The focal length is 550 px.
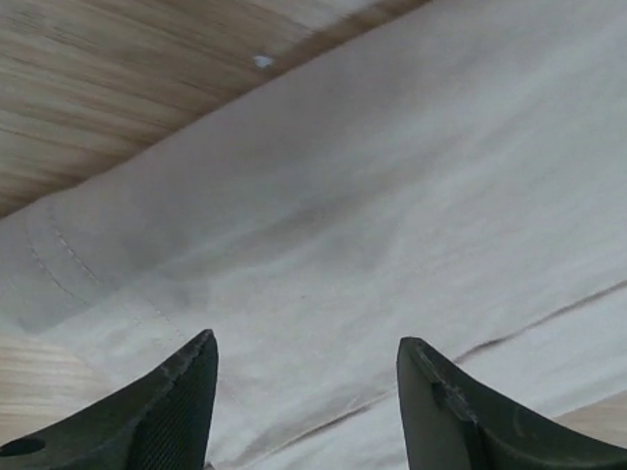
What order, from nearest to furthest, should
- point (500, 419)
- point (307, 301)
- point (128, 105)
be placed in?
point (500, 419)
point (128, 105)
point (307, 301)

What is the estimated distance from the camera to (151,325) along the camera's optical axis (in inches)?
6.05

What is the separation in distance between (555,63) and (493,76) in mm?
17

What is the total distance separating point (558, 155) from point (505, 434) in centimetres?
11.4

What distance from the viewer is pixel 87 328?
14.5 cm

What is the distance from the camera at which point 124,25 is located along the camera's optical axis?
11.3 cm

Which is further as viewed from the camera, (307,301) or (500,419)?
(307,301)

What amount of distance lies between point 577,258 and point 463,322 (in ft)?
0.158

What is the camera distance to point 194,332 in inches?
6.38

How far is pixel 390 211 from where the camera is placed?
0.155m

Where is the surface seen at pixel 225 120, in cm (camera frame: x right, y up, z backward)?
(-2.0, 2.6, -12.7)

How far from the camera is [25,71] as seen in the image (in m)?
0.114

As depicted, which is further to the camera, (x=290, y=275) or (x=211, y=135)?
(x=290, y=275)

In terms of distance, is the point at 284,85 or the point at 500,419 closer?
the point at 500,419

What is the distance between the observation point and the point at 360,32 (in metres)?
0.126

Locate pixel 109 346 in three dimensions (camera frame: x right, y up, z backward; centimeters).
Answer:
(-5.7, -3.1, -15.3)

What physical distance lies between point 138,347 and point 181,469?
0.197 ft

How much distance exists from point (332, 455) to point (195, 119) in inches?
6.93

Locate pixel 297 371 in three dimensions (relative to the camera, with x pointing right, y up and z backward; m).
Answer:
(-0.006, -0.049, -0.194)

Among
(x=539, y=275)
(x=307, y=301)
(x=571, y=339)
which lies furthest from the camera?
(x=571, y=339)

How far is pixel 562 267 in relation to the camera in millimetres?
202

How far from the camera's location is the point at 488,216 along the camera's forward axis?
0.174 m
